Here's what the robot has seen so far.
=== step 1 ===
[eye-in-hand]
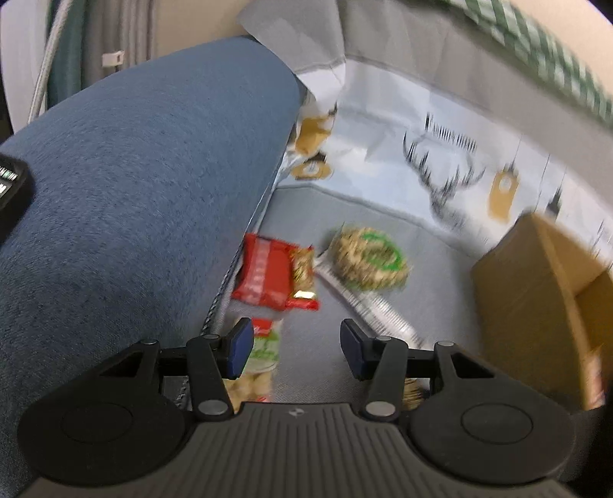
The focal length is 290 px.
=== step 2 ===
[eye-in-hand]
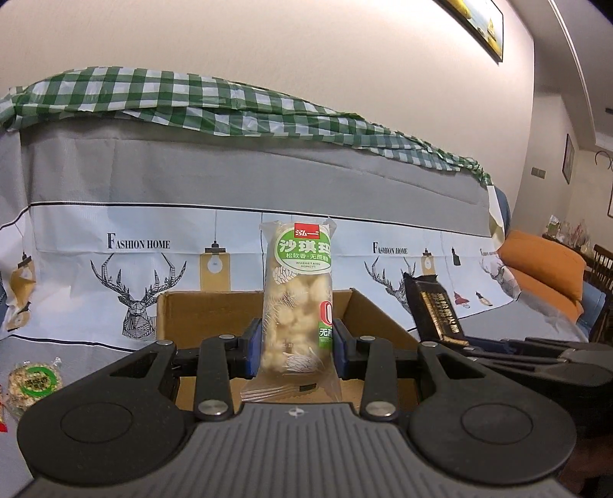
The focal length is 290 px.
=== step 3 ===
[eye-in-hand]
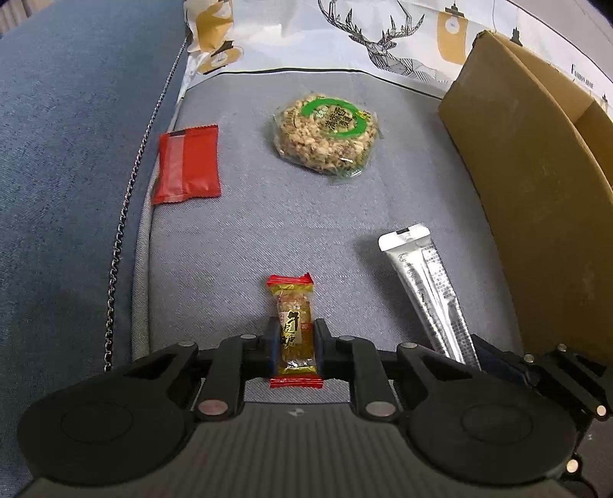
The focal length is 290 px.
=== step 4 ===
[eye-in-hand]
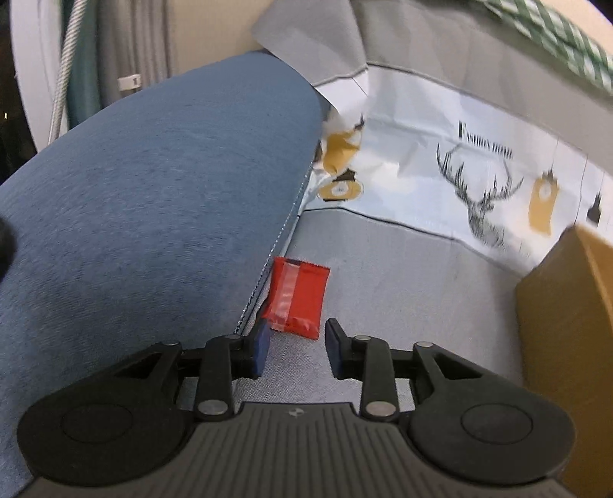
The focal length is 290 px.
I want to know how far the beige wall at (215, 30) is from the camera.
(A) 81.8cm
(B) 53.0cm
(B) 53.0cm
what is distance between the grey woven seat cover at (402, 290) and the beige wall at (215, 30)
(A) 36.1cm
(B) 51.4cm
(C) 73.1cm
(C) 73.1cm
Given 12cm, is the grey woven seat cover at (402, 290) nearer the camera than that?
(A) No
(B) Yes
(A) No
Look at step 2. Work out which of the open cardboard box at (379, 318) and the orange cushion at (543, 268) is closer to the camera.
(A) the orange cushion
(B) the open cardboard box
(B) the open cardboard box
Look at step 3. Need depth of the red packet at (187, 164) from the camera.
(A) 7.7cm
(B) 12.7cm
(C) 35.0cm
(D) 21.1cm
(D) 21.1cm
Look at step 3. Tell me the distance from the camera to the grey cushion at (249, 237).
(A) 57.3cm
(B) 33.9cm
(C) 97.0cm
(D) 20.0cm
(D) 20.0cm
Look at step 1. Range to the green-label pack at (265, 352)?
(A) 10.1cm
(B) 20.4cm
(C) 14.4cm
(B) 20.4cm
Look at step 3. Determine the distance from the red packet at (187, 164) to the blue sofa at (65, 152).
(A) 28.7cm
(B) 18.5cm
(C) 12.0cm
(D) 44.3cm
(C) 12.0cm
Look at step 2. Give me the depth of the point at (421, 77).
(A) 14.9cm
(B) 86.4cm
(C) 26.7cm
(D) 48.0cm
(B) 86.4cm
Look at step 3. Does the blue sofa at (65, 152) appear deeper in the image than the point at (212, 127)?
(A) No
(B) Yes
(A) No
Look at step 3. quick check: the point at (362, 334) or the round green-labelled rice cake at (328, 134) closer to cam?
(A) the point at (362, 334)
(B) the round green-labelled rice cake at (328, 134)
(A) the point at (362, 334)
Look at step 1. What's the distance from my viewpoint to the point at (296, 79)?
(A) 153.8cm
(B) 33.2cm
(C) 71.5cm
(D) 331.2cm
(B) 33.2cm
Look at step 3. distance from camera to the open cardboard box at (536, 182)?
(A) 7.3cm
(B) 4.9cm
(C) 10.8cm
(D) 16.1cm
(D) 16.1cm
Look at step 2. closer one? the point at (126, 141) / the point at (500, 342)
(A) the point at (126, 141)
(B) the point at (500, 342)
(B) the point at (500, 342)
